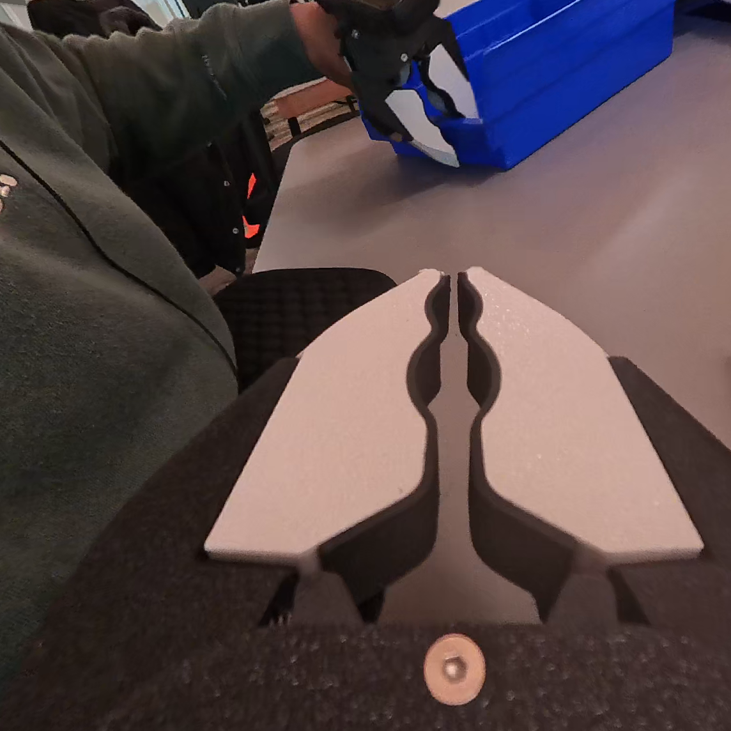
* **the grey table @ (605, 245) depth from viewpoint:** 29.7 centimeters.
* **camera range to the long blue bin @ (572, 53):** 39.4 centimeters.
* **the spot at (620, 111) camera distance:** 42.3 centimeters.
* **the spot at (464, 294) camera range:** 11.4 centimeters.
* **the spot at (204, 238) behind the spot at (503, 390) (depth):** 128.9 centimeters.
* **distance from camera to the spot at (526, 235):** 34.4 centimeters.
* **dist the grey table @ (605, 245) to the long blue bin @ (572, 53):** 22.0 centimeters.
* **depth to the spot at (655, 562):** 6.1 centimeters.
